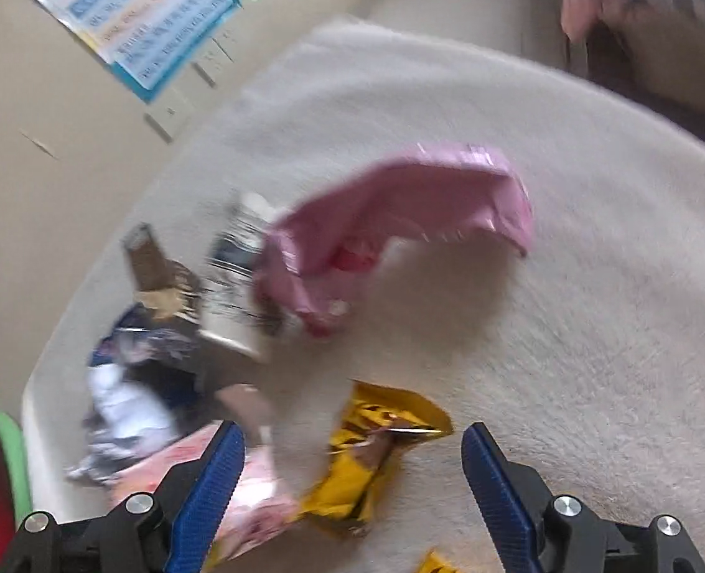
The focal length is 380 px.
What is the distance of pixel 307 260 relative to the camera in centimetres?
18.0

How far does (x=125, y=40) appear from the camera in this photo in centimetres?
52.7

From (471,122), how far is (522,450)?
8.19 inches

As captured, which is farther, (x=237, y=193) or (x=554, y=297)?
(x=237, y=193)

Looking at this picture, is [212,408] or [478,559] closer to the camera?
[478,559]

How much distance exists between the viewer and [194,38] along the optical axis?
2.203 feet

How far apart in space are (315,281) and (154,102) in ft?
2.31

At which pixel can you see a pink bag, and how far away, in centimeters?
(402, 211), 18.1 centimeters

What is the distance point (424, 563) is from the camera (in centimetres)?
12.7

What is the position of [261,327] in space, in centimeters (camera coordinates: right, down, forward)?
(-4.5, 2.0, 18.6)

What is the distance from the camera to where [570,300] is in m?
0.17

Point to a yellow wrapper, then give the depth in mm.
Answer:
(363, 475), 141 mm

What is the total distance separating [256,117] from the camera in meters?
0.33

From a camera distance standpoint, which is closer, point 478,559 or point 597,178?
point 478,559

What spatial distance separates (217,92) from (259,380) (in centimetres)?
81.2

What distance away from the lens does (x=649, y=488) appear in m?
0.12

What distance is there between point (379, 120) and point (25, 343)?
2.097 feet

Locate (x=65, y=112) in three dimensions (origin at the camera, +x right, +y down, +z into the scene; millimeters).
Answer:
(-486, -319, 470)

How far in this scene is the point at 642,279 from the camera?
0.16 m
